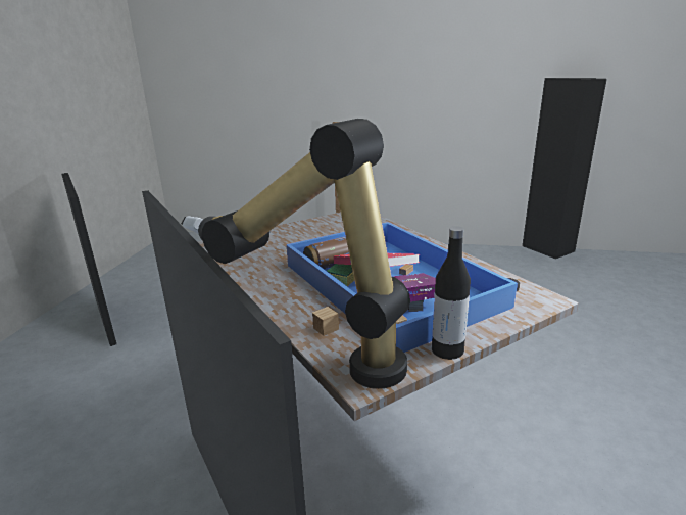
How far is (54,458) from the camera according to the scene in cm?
196.4

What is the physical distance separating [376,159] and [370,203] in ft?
0.283

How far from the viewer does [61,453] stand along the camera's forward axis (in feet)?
6.519

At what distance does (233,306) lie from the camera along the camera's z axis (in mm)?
933

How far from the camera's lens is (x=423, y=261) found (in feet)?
5.024

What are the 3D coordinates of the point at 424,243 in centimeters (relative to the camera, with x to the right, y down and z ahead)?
(26.7, -4.5, 150.5)

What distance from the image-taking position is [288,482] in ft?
2.919

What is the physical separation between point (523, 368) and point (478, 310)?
140.3 cm

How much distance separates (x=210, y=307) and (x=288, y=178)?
40.6 cm

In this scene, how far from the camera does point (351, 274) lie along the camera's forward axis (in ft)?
4.540

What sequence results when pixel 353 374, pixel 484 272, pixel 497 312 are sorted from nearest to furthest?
pixel 353 374 < pixel 497 312 < pixel 484 272

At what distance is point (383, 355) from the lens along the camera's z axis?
0.947 meters

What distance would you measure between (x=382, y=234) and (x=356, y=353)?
11.30 inches

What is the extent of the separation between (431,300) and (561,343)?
5.372 feet

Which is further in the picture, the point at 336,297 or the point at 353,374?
the point at 336,297

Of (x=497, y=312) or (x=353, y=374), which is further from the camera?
(x=497, y=312)

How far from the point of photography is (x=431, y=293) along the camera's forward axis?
3.926 feet

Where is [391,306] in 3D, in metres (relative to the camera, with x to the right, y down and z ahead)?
(0.095, 0.094, 0.895)

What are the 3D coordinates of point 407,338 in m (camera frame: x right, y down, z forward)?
(0.150, 0.187, 1.056)

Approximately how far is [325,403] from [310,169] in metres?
1.571

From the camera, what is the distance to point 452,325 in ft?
3.275

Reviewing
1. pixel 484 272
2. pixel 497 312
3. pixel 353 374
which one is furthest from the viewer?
pixel 484 272

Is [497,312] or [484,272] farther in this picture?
[484,272]
